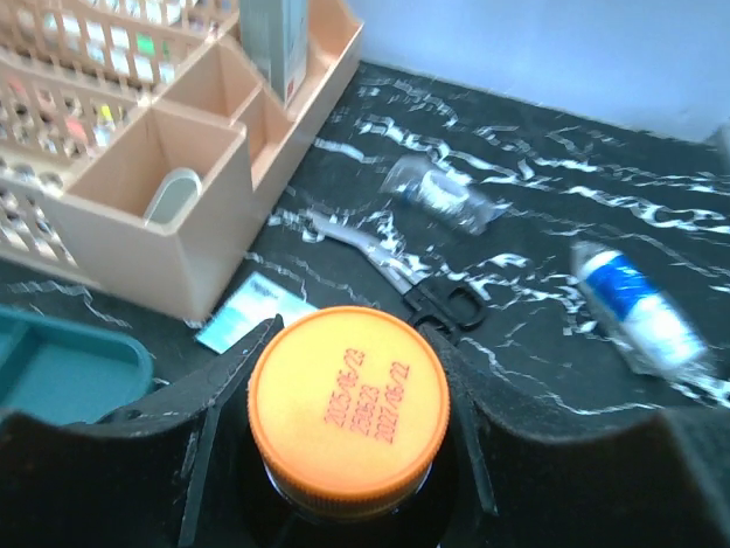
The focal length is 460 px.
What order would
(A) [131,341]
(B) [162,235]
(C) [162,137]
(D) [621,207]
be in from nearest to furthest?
(B) [162,235] → (A) [131,341] → (C) [162,137] → (D) [621,207]

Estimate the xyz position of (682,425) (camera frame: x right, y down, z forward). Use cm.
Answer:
(2.9, 1.4, 4.2)

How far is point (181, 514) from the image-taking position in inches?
3.29

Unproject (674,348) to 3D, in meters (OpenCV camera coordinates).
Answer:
(0.190, 0.046, 0.283)

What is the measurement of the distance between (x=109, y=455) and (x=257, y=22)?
324 mm

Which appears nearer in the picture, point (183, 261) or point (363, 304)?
point (183, 261)

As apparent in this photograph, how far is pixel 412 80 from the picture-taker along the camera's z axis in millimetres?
464

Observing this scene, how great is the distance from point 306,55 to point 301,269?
0.614ft

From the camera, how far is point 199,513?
93mm

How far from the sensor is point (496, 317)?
1.017 ft

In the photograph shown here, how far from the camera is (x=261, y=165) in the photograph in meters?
0.350

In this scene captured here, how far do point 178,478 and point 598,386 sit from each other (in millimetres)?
277

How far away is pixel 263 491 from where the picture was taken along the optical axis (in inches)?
3.48

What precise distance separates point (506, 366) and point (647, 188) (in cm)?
24.1

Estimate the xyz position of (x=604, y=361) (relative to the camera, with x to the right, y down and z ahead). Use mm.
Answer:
(156, 57, 300)

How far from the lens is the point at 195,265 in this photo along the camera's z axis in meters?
0.242

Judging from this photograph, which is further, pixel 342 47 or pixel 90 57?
pixel 342 47

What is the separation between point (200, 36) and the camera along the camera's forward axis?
1.015 ft

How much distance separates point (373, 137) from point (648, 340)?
262 mm

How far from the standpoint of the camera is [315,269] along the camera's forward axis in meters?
0.314

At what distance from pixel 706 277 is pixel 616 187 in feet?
0.334

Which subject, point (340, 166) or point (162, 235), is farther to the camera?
point (340, 166)

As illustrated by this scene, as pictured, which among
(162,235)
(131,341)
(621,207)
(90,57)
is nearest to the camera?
(162,235)
